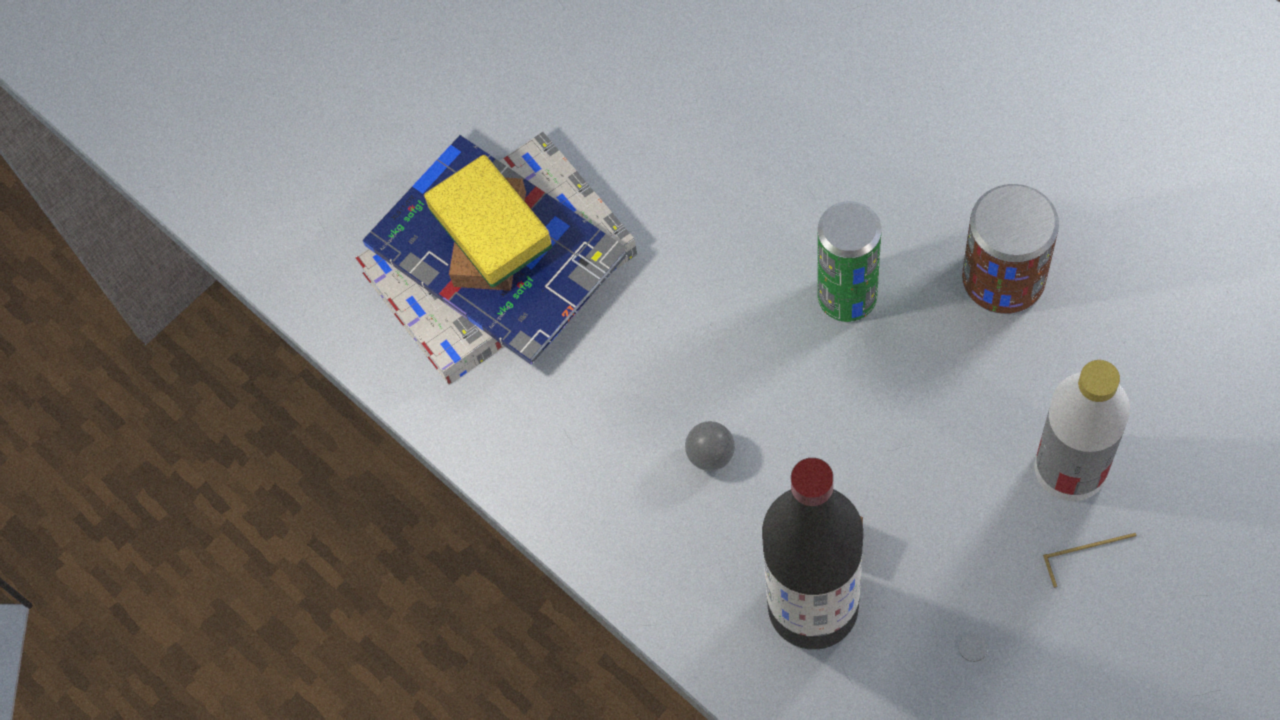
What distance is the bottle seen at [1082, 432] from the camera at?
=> 1.54 m
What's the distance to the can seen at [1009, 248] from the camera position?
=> 1.65 m
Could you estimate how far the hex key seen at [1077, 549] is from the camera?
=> 1.65 m
